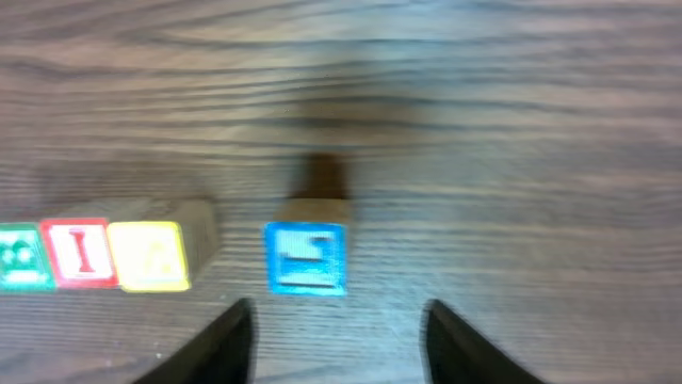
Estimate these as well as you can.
If the robot exchanged the positions of the blue block at <304, 244> and the green-edged block at <25, 262>, would the blue block at <304, 244> appear on the left or right of the green-edged block at <25, 262>?
a: right b: left
b

A list of the two items meant to run from left to right was accidentally written right to left. Which item heads that mistaken list, the blue block at <304, 244> or the green-edged block at <25, 262>?
a: the green-edged block b: the blue block
b

